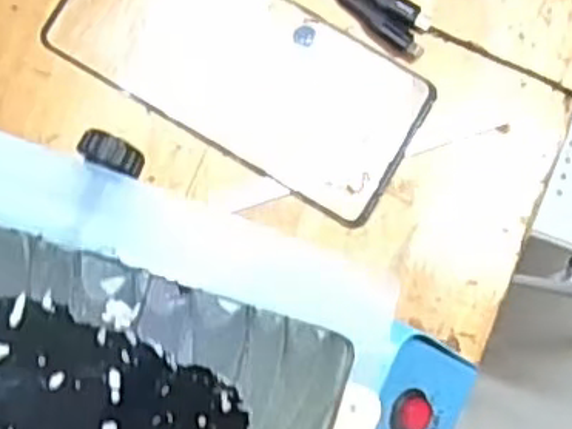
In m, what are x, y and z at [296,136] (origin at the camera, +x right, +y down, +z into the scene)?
(0.005, -0.033, 0.371)

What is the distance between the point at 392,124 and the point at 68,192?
0.577ft

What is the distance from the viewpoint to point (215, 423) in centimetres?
22.2

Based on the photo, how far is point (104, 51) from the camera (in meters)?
0.366

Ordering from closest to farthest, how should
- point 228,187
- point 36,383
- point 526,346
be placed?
point 36,383, point 228,187, point 526,346

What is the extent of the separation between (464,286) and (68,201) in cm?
19.7

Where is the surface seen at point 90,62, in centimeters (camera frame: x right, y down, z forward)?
(-8.1, -6.3, 36.5)

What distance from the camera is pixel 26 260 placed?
22.3cm

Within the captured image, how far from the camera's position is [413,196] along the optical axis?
1.224ft

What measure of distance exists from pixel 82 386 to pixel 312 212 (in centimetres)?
16.7

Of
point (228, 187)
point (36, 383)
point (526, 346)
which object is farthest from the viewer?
point (526, 346)

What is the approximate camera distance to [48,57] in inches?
14.33

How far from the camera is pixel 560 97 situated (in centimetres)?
38.3

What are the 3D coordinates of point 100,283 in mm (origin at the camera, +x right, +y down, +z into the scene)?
(-47, 17, 223)

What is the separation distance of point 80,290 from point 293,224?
0.512 ft

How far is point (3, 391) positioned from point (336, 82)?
8.09 inches

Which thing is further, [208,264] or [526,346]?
[526,346]

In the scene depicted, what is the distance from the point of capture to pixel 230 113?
37.0 cm

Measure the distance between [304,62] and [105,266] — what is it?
0.177 m

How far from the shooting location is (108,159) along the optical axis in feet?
0.779

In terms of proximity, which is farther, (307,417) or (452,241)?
(452,241)

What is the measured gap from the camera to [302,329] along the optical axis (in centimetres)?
22.6
